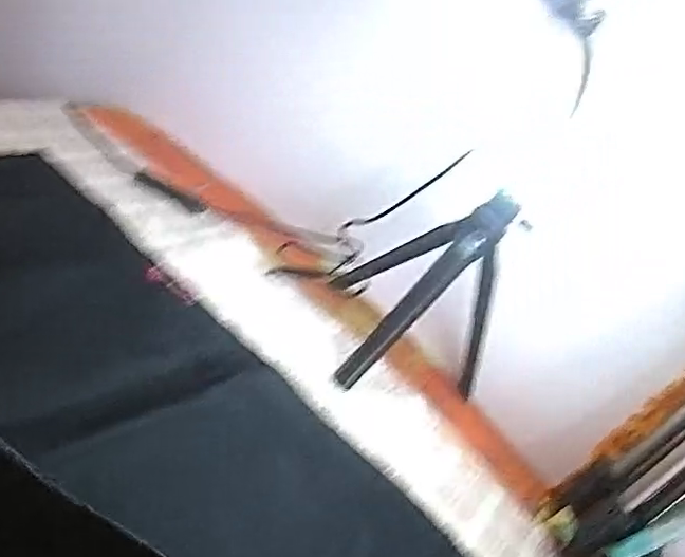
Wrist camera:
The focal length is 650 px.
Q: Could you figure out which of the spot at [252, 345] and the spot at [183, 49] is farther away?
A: I'd go with the spot at [183, 49].
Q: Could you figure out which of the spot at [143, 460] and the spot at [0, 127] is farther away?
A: I'd go with the spot at [0, 127].
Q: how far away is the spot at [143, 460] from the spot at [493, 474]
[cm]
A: roughly 32.0 cm
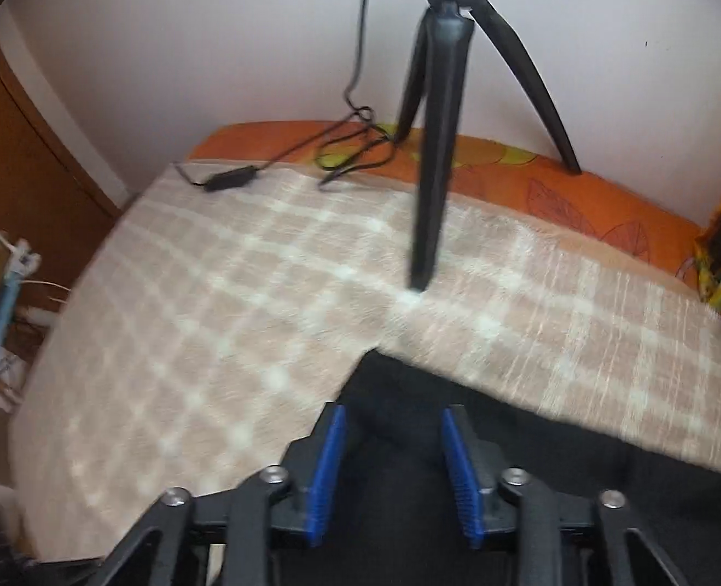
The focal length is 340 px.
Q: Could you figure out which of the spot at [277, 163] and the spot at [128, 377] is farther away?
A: I'd go with the spot at [277, 163].
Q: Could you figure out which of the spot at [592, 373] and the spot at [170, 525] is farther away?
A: I'd go with the spot at [592, 373].
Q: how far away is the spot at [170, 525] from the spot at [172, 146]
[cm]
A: roughly 76.6 cm
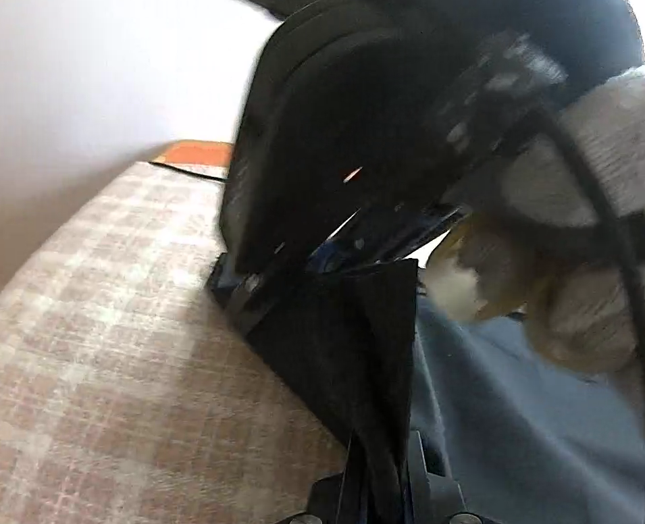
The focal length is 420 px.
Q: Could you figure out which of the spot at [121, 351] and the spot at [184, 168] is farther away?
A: I'd go with the spot at [184, 168].
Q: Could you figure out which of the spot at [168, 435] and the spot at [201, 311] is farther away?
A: I'd go with the spot at [201, 311].
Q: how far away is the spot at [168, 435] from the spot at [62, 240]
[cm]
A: roughly 17.2 cm
